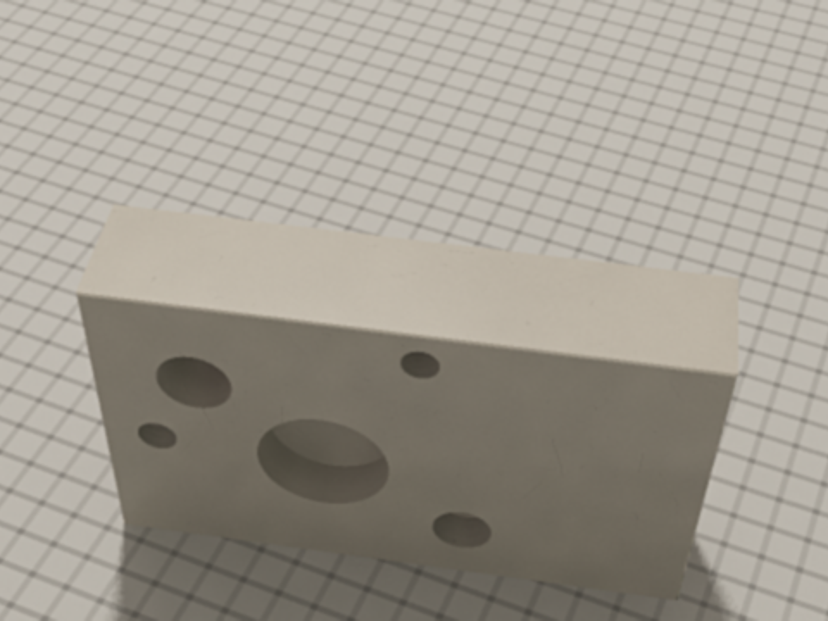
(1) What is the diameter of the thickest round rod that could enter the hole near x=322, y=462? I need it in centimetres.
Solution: Roughly 3.3 centimetres
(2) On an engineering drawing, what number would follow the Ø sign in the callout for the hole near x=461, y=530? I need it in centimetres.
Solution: Roughly 1.5 centimetres
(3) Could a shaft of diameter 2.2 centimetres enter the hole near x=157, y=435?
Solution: No
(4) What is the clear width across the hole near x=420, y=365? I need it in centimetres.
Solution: Roughly 0.9 centimetres
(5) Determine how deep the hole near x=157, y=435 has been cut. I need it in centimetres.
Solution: Roughly 0.6 centimetres
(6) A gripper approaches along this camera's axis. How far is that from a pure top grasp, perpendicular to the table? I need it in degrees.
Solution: Roughly 44°
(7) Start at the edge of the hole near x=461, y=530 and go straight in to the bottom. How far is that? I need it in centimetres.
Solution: Roughly 1.0 centimetres
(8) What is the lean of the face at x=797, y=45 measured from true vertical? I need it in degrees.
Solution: Roughly 90°
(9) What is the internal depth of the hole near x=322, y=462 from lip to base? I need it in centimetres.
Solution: Roughly 1.2 centimetres
